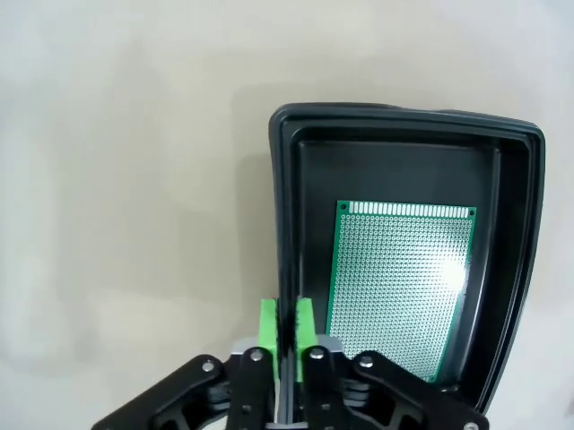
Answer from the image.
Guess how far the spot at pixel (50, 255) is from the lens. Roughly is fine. Approximately 16 cm.
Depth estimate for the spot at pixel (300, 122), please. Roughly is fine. Approximately 12 cm.
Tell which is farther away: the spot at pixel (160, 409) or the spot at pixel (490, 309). The spot at pixel (490, 309).
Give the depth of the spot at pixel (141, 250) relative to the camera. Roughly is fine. Approximately 16 cm.
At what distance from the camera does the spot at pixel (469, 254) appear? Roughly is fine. Approximately 17 cm.
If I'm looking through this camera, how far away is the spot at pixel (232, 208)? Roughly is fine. Approximately 16 cm.
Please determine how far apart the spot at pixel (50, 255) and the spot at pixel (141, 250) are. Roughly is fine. Approximately 7 cm.
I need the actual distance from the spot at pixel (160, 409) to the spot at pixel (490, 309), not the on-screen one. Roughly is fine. Approximately 18 cm.
